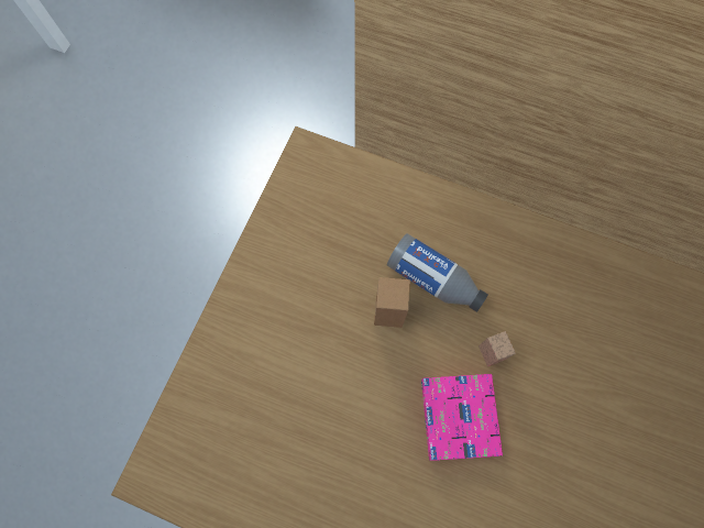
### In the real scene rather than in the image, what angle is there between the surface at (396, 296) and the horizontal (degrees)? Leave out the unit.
0

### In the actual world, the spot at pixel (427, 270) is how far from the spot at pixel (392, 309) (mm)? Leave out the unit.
100

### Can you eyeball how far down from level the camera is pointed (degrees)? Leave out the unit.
72

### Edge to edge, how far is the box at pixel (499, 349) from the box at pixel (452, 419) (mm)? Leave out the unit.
12

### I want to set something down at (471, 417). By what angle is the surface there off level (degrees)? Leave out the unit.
0

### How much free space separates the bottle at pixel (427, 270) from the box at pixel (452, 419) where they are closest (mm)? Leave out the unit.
86

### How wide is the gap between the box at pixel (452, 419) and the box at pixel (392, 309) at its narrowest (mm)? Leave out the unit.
78

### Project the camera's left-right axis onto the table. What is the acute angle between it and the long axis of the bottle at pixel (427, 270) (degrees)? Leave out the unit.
34

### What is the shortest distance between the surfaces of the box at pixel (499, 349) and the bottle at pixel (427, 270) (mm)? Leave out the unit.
42

